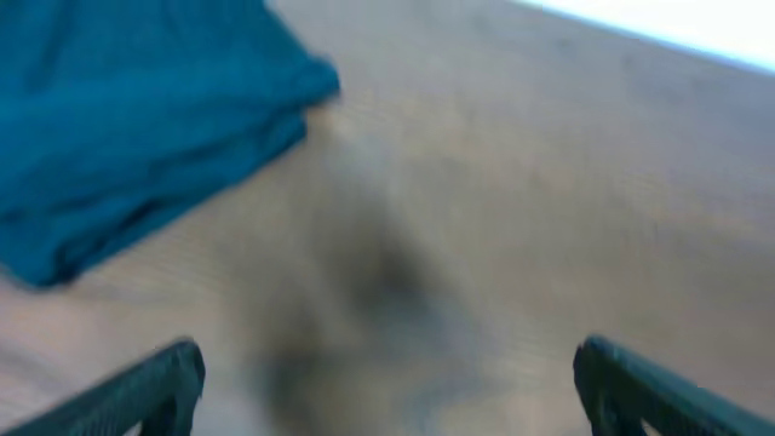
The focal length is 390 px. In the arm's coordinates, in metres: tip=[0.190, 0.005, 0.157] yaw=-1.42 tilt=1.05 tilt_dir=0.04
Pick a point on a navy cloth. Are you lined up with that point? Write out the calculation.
Navy cloth: pixel (160, 90)
Going straight down, the gripper lands at: (330, 426)
Error right in the image ≈ -0.150 m
Error up in the image ≈ 0.216 m
Image right, in the arm's axes = (cos(yaw), sin(yaw)) = (cos(-1.42), sin(-1.42)) = (0.150, -0.989)
Image up, in the arm's axes = (-sin(yaw), cos(yaw)) = (0.989, 0.150)
Move = error right × image right + error up × image up = -0.150 × (0.150, -0.989) + 0.216 × (0.989, 0.150) = (0.191, 0.181) m
Goal = tip + move = (0.190, 0.005) + (0.191, 0.181) = (0.381, 0.186) m
Distance to move = √(0.191² + 0.181²) = 0.263 m
Lined up (within 0.02 m)? 0.263 ≥ 0.02, so no
